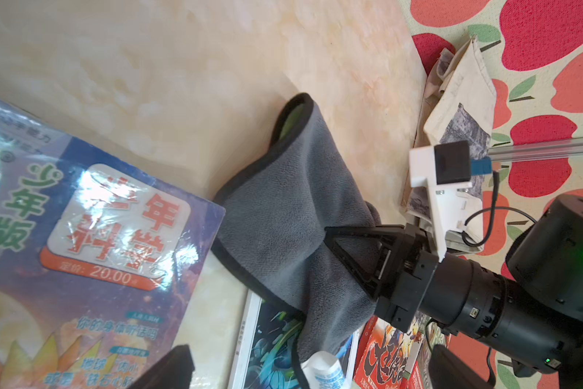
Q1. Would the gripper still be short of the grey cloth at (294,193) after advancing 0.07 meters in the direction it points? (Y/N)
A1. Y

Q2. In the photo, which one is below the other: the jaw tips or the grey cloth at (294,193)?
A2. The jaw tips appear below the grey cloth at (294,193) in the photo.

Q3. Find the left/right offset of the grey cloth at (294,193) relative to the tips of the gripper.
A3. 0.014 meters left to line up with the grey cloth at (294,193).

